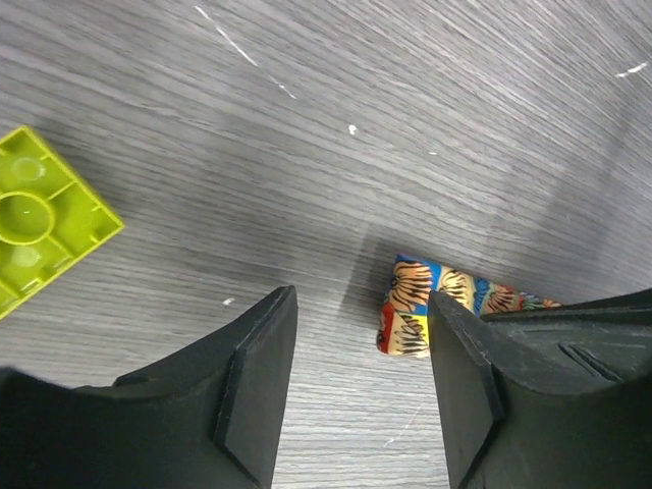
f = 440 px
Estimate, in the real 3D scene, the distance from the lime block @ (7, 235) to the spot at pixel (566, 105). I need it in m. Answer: 0.215 meters
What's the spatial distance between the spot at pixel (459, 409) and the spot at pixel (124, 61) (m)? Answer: 0.124 meters
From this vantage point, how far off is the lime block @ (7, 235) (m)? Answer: 0.113 meters
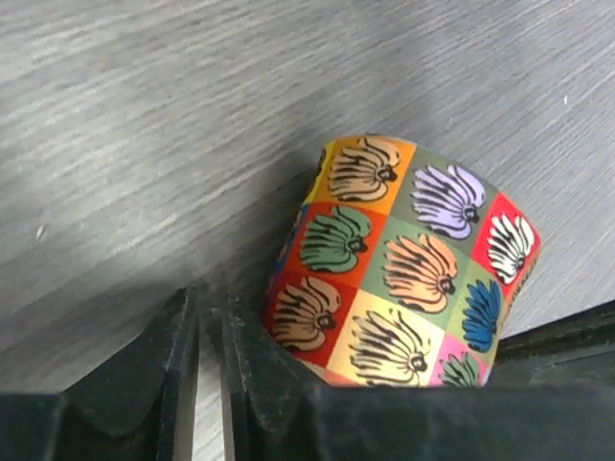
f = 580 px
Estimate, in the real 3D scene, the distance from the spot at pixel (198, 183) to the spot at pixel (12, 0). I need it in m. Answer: 0.061 meters
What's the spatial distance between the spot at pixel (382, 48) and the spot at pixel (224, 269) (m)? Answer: 0.090 meters
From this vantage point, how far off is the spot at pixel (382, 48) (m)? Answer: 0.191 meters
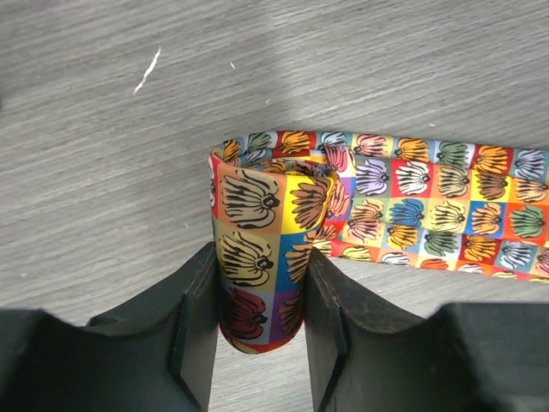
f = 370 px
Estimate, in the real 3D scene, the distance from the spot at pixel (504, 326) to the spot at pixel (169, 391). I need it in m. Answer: 0.059 meters
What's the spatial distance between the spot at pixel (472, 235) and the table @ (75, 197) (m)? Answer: 0.211 meters
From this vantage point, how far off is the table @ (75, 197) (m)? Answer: 0.191 meters
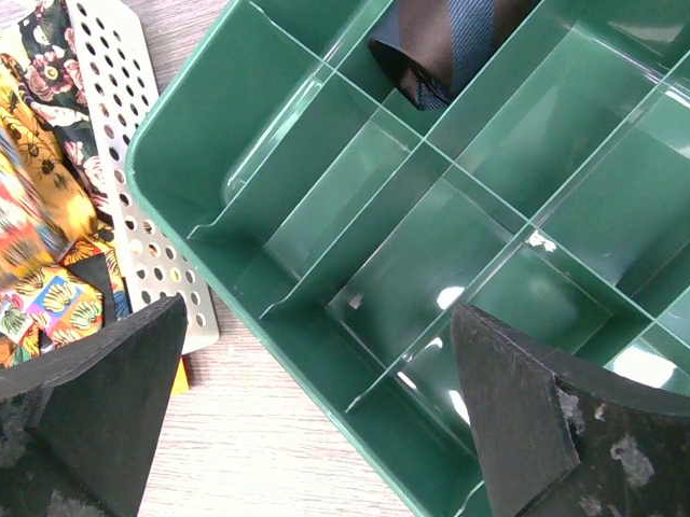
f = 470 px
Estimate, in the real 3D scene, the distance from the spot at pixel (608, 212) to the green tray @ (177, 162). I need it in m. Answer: 0.243 meters
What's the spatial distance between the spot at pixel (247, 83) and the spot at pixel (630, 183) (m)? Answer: 0.219 meters
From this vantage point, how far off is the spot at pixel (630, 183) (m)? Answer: 0.248 meters
